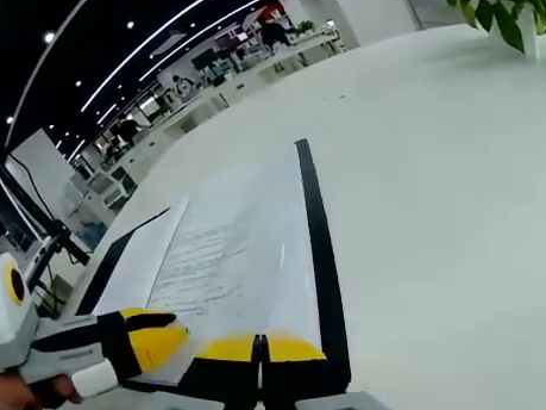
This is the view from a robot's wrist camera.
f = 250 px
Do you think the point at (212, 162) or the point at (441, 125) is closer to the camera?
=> point at (441, 125)
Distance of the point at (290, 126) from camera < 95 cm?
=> Yes
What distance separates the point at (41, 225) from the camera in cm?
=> 43.5
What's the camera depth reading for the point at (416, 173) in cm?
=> 19.8
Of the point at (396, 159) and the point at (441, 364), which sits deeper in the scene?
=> point at (396, 159)
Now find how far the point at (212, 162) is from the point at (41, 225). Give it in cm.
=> 48.6
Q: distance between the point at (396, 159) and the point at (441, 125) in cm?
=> 8.1
